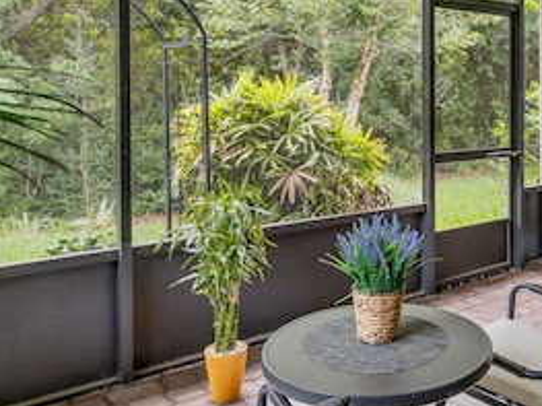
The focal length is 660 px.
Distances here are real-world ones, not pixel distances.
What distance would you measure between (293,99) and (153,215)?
114 cm

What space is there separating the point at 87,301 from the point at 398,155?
7.13 feet

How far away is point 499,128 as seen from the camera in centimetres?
504

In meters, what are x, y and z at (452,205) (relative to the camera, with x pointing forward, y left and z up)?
(4.93, -1.38, -0.03)

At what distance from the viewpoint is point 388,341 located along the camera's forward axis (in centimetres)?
210

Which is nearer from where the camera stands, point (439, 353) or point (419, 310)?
point (439, 353)

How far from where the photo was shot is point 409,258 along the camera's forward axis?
2.05 m

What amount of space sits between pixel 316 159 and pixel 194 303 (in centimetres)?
115

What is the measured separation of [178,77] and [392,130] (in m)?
1.54

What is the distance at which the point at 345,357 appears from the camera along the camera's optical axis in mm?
2022

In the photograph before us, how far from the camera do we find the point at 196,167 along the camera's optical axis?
13.4ft

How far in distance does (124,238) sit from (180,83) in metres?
0.94

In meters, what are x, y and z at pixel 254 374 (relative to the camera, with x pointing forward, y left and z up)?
(3.72, 0.05, -0.88)

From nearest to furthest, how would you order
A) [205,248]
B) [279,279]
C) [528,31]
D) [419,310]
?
[419,310]
[205,248]
[279,279]
[528,31]

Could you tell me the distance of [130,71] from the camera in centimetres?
361

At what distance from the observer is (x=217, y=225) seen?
3251 millimetres

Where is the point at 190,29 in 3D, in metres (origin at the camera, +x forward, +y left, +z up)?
(4.02, 0.46, 1.03)

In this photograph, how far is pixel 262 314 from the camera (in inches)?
162

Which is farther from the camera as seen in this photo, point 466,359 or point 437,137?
point 437,137

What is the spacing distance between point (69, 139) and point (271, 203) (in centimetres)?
125

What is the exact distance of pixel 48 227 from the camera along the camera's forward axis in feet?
12.0

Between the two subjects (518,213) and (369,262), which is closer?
(369,262)

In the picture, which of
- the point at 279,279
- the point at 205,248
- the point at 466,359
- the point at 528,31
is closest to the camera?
the point at 466,359
